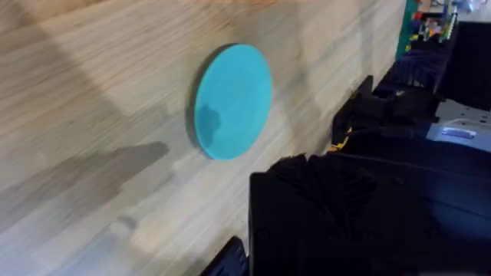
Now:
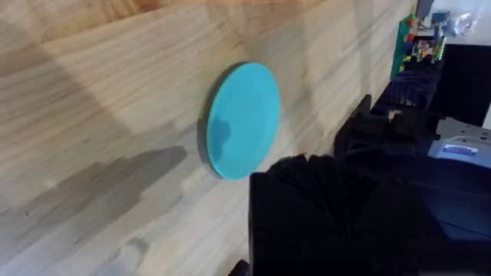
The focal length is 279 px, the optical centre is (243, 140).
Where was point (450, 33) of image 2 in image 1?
[465, 9]
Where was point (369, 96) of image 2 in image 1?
[371, 77]
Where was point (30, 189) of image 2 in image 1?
[18, 167]
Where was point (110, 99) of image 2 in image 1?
[94, 81]
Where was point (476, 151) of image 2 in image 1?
[475, 134]
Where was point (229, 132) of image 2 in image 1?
[218, 113]
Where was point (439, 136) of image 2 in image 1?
[438, 118]
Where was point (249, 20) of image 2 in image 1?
[238, 0]
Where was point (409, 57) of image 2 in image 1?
[416, 36]
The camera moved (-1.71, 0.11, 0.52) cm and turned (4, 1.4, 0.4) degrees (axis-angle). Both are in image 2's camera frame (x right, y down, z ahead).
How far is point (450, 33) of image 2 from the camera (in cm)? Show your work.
Match in image 1: (465, 9)
Lens distortion: small
With the camera's turn undone = (465, 9) rotated by (-4, -1.4, -0.4) degrees = (447, 33)
Disparity in x = 447 - 450 = -3 px, too small to triangulate
Depth by eye ~ 192.1 cm
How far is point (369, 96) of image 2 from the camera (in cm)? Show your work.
Match in image 1: (371, 77)
Lens distortion: small
With the camera's turn undone = (371, 77) rotated by (-4, -1.4, -0.4) degrees = (361, 97)
Disparity in x = 361 - 369 = -8 px, too small to triangulate
Depth by eye ~ 65.3 cm
